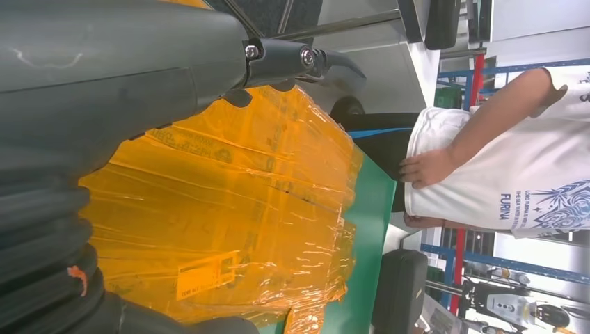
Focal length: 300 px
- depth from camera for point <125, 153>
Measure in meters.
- 0.233 meters
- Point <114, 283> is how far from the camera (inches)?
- 9.2 inches
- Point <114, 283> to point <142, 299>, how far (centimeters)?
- 3.3 centimeters
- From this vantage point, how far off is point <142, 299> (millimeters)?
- 255 millimeters
